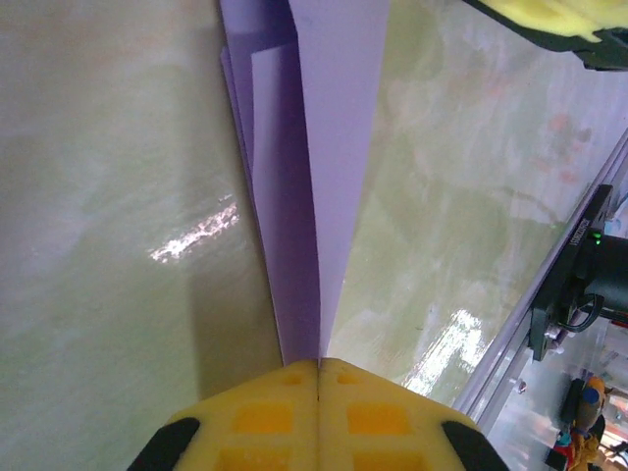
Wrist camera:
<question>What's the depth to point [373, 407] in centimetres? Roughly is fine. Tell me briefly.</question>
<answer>It's about 7 cm away.</answer>
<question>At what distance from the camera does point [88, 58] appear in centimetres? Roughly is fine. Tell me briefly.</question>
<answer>That's 5 cm.</answer>
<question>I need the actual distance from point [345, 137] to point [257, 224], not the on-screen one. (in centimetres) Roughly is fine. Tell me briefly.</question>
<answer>They're about 3 cm apart.</answer>
